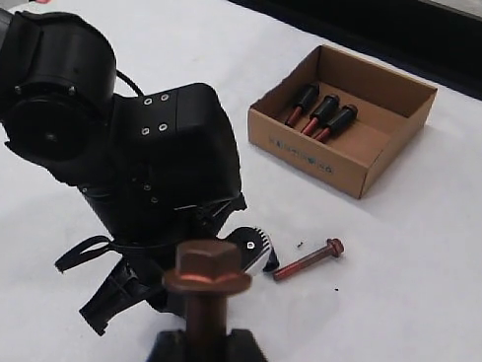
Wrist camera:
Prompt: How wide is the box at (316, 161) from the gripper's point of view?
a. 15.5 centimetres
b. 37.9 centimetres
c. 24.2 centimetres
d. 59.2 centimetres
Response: a

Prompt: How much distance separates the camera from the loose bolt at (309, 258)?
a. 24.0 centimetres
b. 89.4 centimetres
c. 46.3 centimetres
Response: c

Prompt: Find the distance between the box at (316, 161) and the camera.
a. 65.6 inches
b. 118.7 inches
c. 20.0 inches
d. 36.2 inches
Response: c

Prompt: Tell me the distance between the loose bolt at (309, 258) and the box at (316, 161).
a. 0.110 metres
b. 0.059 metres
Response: a

